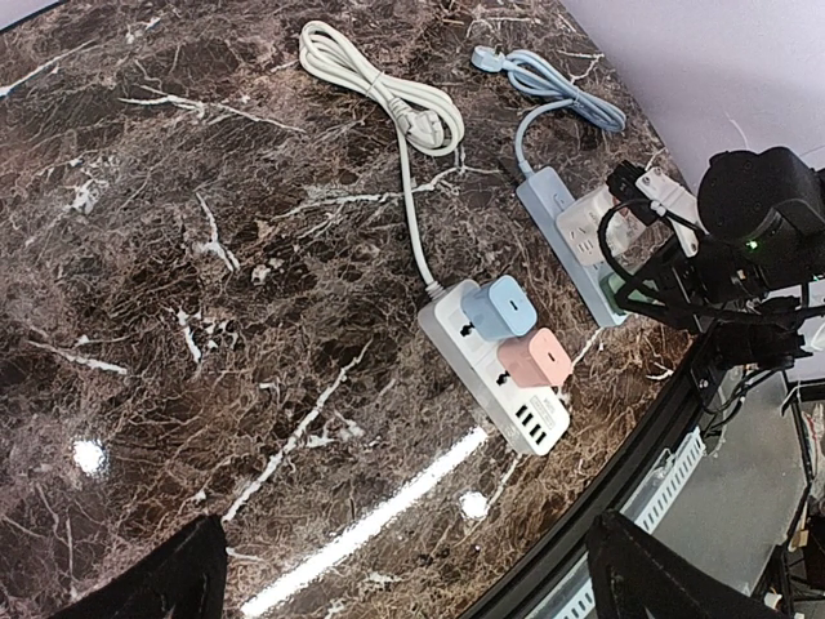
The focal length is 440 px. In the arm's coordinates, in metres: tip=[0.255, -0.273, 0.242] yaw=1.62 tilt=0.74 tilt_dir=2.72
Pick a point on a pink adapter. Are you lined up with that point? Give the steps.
Pink adapter: at (533, 357)
Where the gripper would land if lowered straight down: (286, 454)
Offset right in the picture ≈ 0.161 m
Offset up in the picture ≈ 0.067 m
Picture right, in the arm's axes = (cos(yaw), sin(yaw)) = (cos(1.62), sin(1.62)) = (-0.049, 0.999)
Picture up, in the arm's axes = (-sin(yaw), cos(yaw)) = (-0.999, -0.049)
Move = offset right × picture right + offset up × picture up = 0.161 × (-0.049, 0.999) + 0.067 × (-0.999, -0.049) = (-0.075, 0.158) m
New position = tip + move = (0.255, -0.273) + (-0.075, 0.158) = (0.180, -0.115) m
Length of the move = √((-0.075)² + 0.158²) = 0.175 m
Lined up (within 0.02 m)? 0.175 ≥ 0.02, so no
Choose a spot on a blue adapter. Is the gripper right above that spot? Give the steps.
Blue adapter: at (500, 307)
Where the gripper would land if lowered straight down: (286, 454)
Offset right in the picture ≈ 0.134 m
Offset up in the picture ≈ 0.102 m
Picture right, in the arm's axes = (cos(yaw), sin(yaw)) = (cos(1.62), sin(1.62)) = (-0.049, 0.999)
Picture up, in the arm's axes = (-sin(yaw), cos(yaw)) = (-0.999, -0.049)
Move = offset right × picture right + offset up × picture up = 0.134 × (-0.049, 0.999) + 0.102 × (-0.999, -0.049) = (-0.108, 0.129) m
New position = tip + move = (0.255, -0.273) + (-0.108, 0.129) = (0.147, -0.144) m
Length of the move = √((-0.108)² + 0.129²) = 0.168 m
Lined up (within 0.02 m)? 0.168 ≥ 0.02, so no
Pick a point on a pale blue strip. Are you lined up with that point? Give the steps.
Pale blue strip: at (544, 204)
Where the gripper would land if lowered straight down: (286, 454)
Offset right in the picture ≈ 0.225 m
Offset up in the picture ≈ 0.219 m
Picture right, in the arm's axes = (cos(yaw), sin(yaw)) = (cos(1.62), sin(1.62)) = (-0.049, 0.999)
Picture up, in the arm's axes = (-sin(yaw), cos(yaw)) = (-0.999, -0.049)
Move = offset right × picture right + offset up × picture up = 0.225 × (-0.049, 0.999) + 0.219 × (-0.999, -0.049) = (-0.230, 0.214) m
New position = tip + move = (0.255, -0.273) + (-0.230, 0.214) = (0.025, -0.059) m
Length of the move = √((-0.230)² + 0.214²) = 0.314 m
Lined up (within 0.02 m)? 0.314 ≥ 0.02, so no
